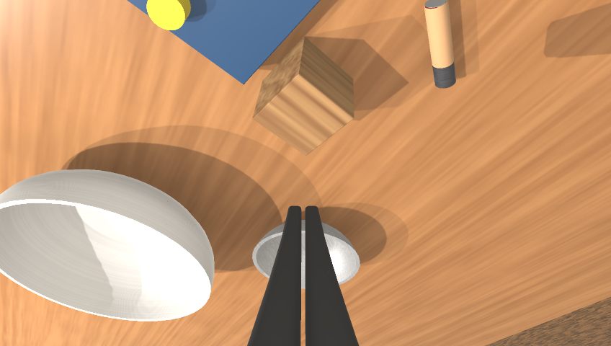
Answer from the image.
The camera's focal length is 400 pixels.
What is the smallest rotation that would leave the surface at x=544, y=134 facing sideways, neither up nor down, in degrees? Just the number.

90

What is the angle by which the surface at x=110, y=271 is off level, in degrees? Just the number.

50

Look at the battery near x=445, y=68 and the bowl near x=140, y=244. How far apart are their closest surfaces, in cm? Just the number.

17.3

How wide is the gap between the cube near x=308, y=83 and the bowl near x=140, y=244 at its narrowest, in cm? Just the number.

9.4

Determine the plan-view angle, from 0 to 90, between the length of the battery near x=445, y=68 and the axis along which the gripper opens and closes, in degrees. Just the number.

70

